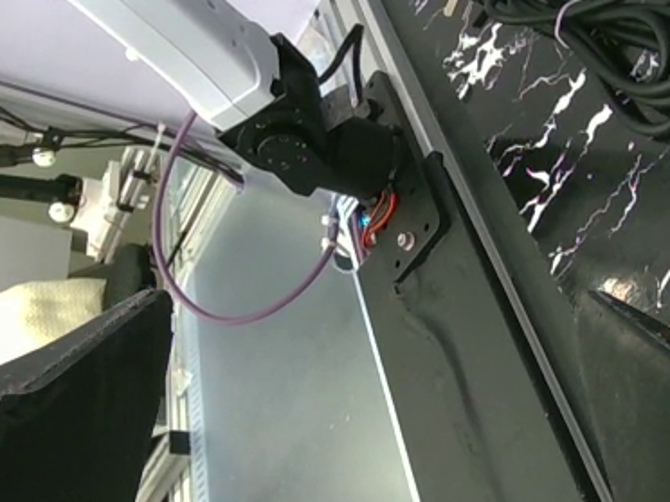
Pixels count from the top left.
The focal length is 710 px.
1. Which is at less depth: pixel x=251, y=322 or pixel x=481, y=58?
I'd say pixel x=481, y=58.
2. From the coil at x=607, y=26, how far is pixel x=481, y=58?
I get 128 millimeters.
3. Looking at this photo, what's the depth of the coil at x=607, y=26?
382 millimeters from the camera.
4. Which is closer to where the photo was taken from, pixel x=0, y=270 or pixel x=274, y=207?
Pixel x=274, y=207, it seems.
5. Report the depth value at pixel x=427, y=501.
The camera is 451 millimeters from pixel x=427, y=501.
6. Estimate depth: pixel x=669, y=63.
It's 338 millimeters away.
7. Where along the depth axis is pixel x=8, y=270, counting from the camera?
Roughly 2624 millimeters.
